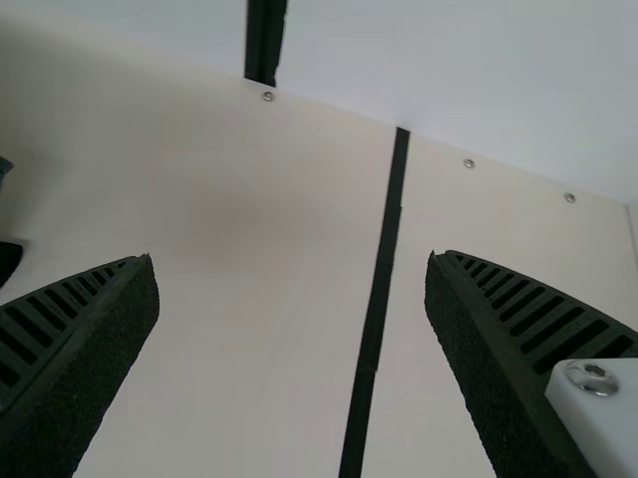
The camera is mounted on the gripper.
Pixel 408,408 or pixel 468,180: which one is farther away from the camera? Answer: pixel 468,180
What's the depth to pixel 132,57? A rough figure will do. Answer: 443mm
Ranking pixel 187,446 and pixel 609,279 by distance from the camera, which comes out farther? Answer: pixel 609,279
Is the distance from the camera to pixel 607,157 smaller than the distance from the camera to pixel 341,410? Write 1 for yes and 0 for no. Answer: 0
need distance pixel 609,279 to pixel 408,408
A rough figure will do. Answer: 301mm
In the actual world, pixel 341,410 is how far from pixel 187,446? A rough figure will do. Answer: 122mm
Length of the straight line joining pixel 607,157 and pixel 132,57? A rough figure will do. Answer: 563mm
